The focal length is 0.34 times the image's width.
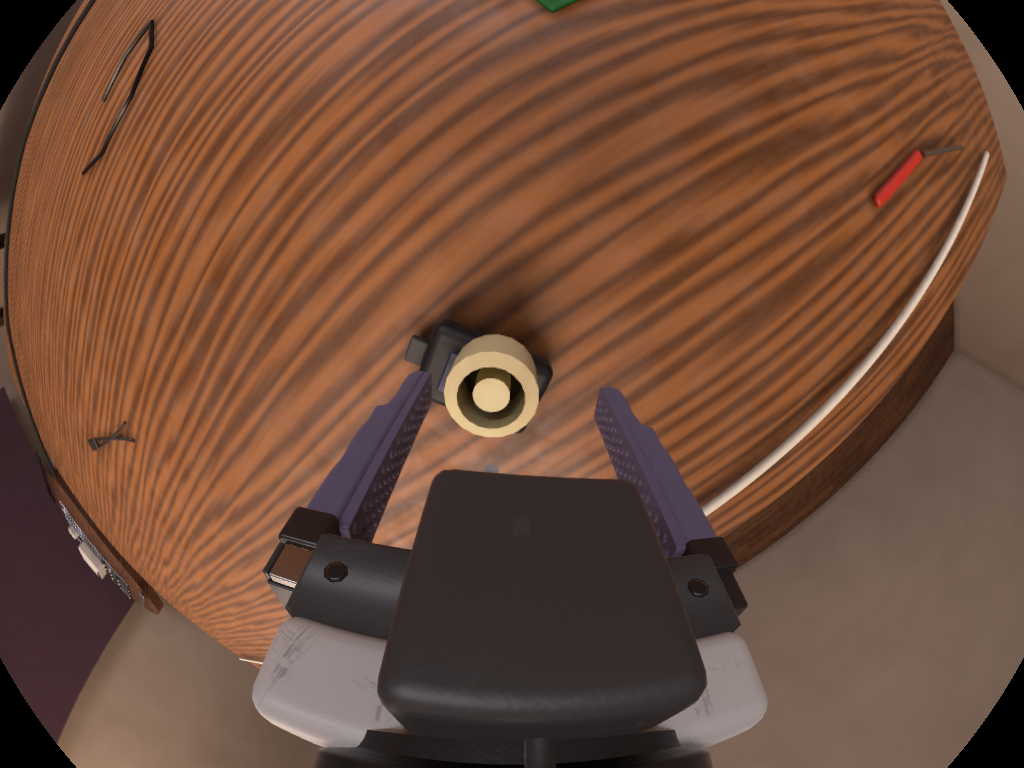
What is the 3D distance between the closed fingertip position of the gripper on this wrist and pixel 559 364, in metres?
0.10

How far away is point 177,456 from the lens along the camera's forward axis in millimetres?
320

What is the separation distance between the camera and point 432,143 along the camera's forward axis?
19.8cm

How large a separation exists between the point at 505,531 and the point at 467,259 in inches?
8.74

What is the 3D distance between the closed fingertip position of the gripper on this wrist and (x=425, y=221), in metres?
0.14

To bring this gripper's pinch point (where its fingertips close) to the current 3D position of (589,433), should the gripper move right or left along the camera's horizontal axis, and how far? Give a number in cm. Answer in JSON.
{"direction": "right", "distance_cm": 6.4}

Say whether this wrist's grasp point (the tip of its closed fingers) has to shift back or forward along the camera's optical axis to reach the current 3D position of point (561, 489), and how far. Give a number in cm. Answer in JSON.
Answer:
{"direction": "back", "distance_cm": 12.1}

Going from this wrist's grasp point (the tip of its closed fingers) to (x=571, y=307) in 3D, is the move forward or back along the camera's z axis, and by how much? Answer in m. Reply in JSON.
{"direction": "forward", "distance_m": 0.077}

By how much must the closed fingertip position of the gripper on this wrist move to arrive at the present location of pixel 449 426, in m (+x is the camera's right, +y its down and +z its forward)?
(-0.053, 0.030, 0.118)

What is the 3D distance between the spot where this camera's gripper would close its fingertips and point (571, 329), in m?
0.10

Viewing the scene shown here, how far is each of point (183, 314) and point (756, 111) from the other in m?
0.56

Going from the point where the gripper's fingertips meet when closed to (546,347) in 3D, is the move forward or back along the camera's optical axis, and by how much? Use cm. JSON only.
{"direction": "forward", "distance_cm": 9.0}

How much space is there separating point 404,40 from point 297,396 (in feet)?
1.02

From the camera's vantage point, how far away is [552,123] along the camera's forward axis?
0.19 m

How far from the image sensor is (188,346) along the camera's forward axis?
25.7cm

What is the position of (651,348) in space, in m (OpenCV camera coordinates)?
(0.109, -0.028, 0.257)

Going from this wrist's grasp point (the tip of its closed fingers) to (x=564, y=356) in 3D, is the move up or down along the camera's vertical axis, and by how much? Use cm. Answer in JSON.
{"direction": "up", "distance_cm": 2.6}

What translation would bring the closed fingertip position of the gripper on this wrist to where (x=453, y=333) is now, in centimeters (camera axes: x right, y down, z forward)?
(-4.0, -3.9, 6.1)

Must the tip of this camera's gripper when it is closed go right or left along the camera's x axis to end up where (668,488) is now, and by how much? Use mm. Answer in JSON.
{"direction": "right", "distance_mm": 46}

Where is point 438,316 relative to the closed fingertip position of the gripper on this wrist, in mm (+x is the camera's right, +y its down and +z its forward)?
(-55, -55, 81)
